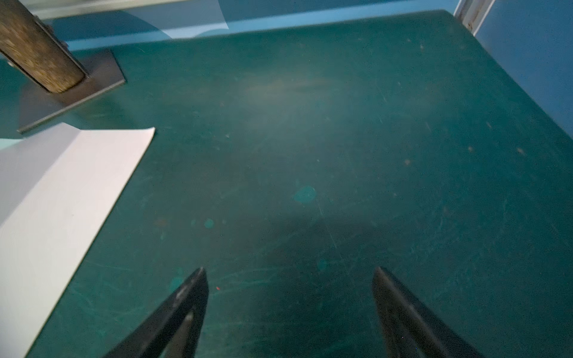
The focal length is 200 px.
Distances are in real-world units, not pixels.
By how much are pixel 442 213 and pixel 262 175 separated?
0.154 meters

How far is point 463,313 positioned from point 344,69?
0.261 meters

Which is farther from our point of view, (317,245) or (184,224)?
(184,224)

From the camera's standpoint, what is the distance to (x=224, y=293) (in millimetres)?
145

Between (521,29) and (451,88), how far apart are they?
10.0 centimetres

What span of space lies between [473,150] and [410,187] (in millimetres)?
76

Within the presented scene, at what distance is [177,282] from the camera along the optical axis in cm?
15.2

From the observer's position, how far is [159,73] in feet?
1.048

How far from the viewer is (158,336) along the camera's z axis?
6.7 cm

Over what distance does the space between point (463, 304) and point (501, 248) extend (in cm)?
5.0

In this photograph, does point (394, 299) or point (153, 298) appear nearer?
point (394, 299)

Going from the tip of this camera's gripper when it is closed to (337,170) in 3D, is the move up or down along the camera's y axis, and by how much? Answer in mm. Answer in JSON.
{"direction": "up", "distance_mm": 48}

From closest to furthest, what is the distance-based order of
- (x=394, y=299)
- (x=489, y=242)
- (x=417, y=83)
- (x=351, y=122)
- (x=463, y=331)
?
(x=394, y=299), (x=463, y=331), (x=489, y=242), (x=351, y=122), (x=417, y=83)

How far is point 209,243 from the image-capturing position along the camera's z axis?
166 millimetres

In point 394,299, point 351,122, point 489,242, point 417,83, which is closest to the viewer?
point 394,299

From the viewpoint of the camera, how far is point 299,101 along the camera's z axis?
0.250m

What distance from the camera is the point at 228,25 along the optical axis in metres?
0.361

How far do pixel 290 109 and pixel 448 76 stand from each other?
0.660 feet

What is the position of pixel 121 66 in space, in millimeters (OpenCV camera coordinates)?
(-283, -160, 342)

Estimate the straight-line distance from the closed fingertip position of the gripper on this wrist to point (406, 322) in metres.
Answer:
0.049

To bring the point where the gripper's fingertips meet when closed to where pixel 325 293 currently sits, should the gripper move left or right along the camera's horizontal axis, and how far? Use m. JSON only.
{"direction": "right", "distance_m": 0.026}

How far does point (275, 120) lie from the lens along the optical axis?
0.235 meters

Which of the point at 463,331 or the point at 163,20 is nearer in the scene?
the point at 463,331

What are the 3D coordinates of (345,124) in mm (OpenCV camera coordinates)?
(65, -44, 222)

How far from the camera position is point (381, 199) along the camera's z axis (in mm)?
171

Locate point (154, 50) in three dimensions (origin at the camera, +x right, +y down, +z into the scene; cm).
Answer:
(-23.9, -19.7, 36.2)

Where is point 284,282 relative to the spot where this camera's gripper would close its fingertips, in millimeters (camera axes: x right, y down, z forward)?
(-2, 27, 50)
